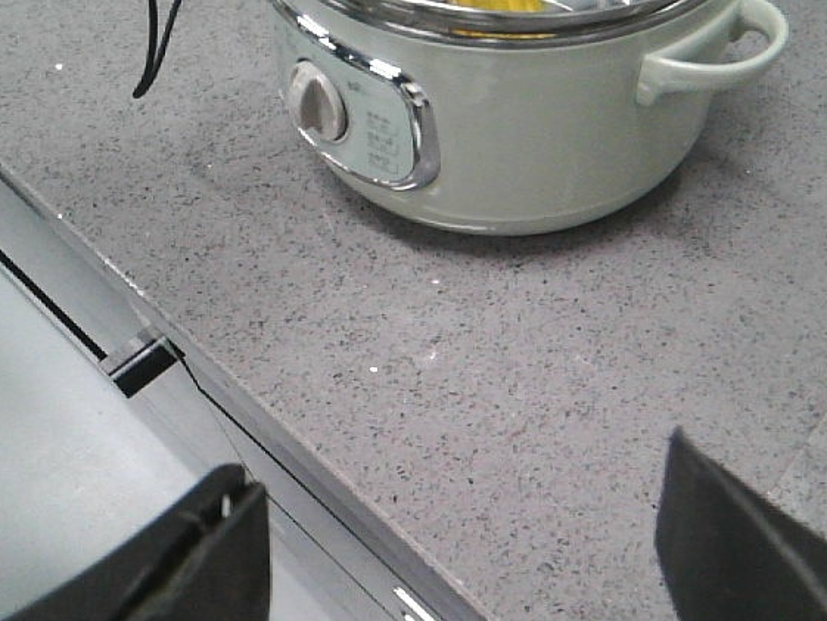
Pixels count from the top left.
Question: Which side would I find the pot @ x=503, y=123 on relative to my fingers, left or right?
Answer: right

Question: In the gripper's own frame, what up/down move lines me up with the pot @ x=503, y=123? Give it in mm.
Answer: 36 mm up

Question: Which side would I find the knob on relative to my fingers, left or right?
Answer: left

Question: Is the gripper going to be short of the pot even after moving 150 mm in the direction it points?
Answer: yes

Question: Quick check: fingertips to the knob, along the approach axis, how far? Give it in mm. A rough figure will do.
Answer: 258 mm

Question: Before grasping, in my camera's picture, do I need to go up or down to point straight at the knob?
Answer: up

